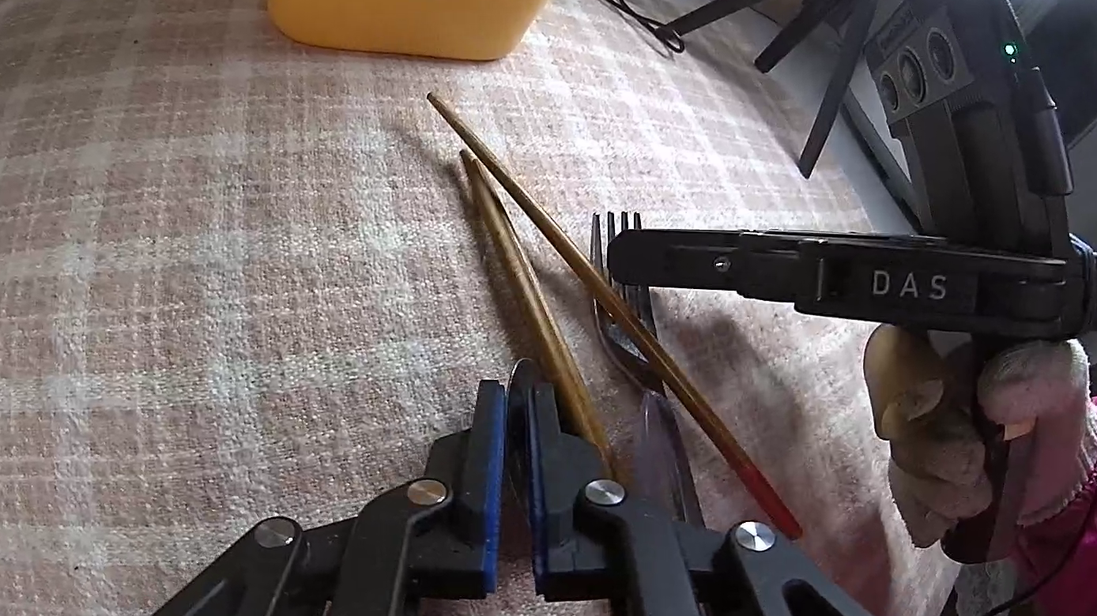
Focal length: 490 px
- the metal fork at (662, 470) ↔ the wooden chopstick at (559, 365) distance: 2 inches.
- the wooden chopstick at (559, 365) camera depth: 6 inches.
